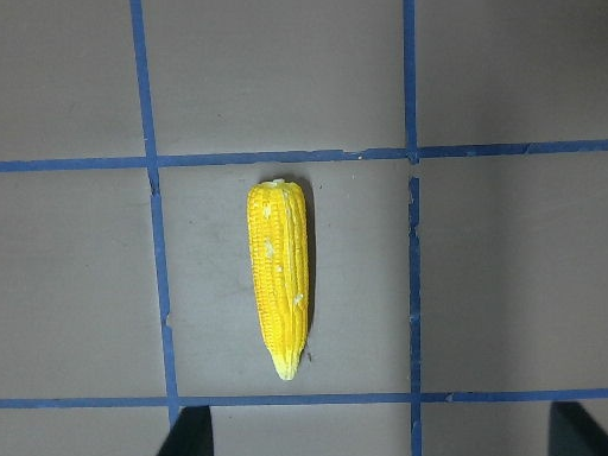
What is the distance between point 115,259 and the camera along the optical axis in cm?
53.5

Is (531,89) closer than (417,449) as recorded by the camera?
Yes

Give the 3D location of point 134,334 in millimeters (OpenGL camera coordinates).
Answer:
(-164, -103, -547)

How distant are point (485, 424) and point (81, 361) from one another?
402mm

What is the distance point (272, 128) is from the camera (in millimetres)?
499

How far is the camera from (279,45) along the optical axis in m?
0.485

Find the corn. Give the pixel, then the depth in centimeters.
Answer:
(279, 277), 47.5 centimeters

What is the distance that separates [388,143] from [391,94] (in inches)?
1.69

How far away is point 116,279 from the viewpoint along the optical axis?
538mm

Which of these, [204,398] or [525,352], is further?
[204,398]

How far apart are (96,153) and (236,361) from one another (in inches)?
9.31

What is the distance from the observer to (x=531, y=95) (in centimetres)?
47.4

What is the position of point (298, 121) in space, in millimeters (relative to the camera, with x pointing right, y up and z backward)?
(-5, 96, -496)

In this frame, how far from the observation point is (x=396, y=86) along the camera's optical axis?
0.483 metres

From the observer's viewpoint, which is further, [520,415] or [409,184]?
[520,415]

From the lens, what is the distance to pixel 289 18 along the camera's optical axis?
0.480 m

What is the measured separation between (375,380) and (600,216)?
0.260 meters

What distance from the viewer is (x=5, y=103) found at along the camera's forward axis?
515 mm
